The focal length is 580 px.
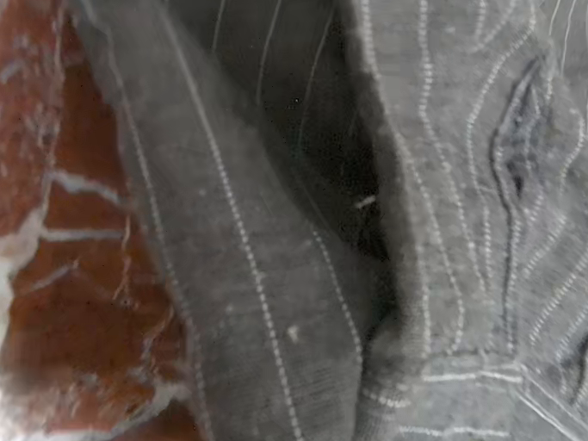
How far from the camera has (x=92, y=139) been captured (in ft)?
0.421

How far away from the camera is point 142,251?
141mm

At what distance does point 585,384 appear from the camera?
17.2 cm

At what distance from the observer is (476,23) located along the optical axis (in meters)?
0.133

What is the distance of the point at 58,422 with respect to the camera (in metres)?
0.138

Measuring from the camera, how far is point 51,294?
5.13 inches

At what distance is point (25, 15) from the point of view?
11.5 centimetres
